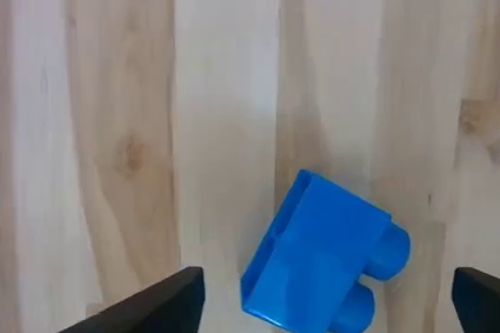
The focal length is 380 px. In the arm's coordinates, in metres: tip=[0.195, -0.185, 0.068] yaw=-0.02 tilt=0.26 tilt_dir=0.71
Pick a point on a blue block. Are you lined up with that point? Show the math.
Blue block: pixel (333, 240)
Where the gripper would land: (302, 245)
Offset right in the image ≈ 0.012 m
Offset up in the image ≈ 0.001 m
Image right, in the arm's axes = (cos(yaw), sin(yaw)) = (cos(-0.02), sin(-0.02)) = (1.000, -0.020)
Image up, in the arm's axes = (-sin(yaw), cos(yaw)) = (0.020, 1.000)
Move = offset right · image right + offset up · image up = 0.012 · (1.000, -0.020) + 0.001 · (0.020, 1.000) = (0.012, 0.001) m
Goal = tip + move = (0.195, -0.185) + (0.012, 0.001) = (0.207, -0.184) m
Length of the move = √(0.012² + 0.001²) = 0.012 m
Lined up (within 0.02 m)? 0.012 < 0.02, so yes
